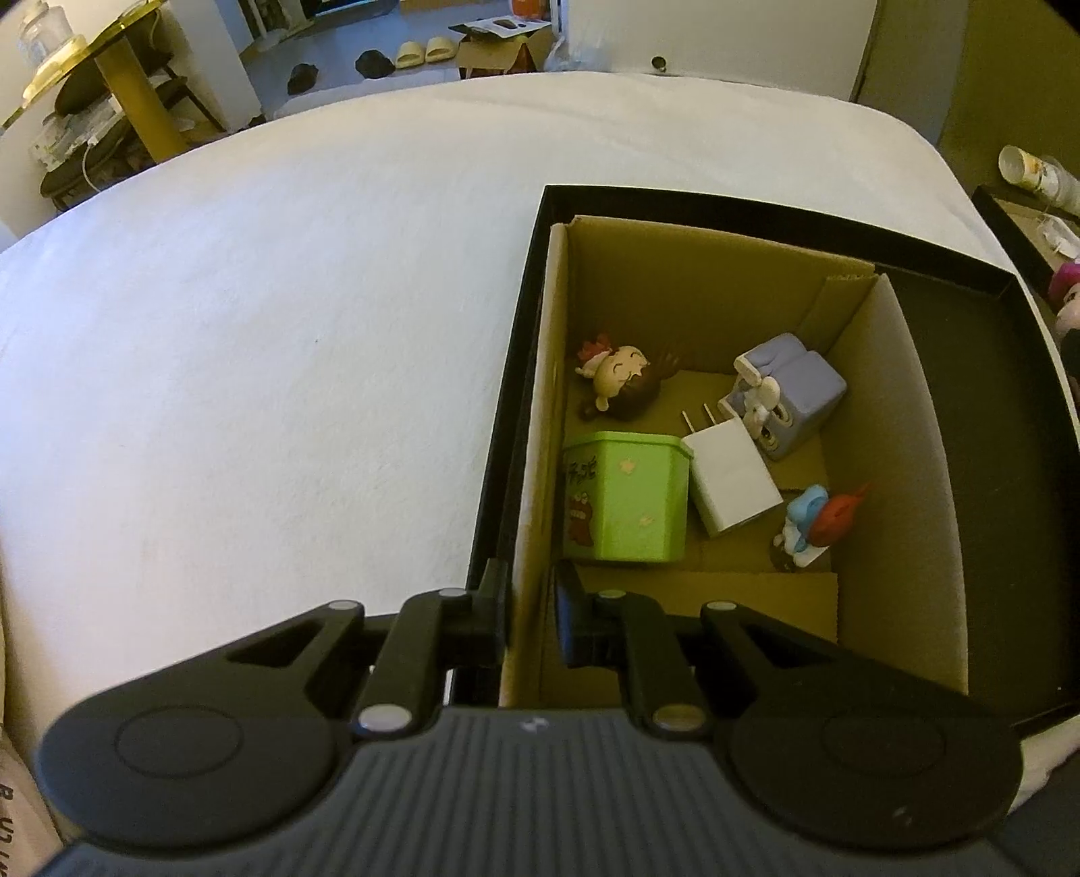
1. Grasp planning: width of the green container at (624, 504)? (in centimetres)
about 4.9 cm
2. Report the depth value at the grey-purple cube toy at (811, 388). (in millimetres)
about 206 mm
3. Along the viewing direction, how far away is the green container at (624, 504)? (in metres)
about 0.186 m
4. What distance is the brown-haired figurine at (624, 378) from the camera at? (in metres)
about 0.227 m
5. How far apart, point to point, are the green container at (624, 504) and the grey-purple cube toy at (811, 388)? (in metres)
about 0.108 m
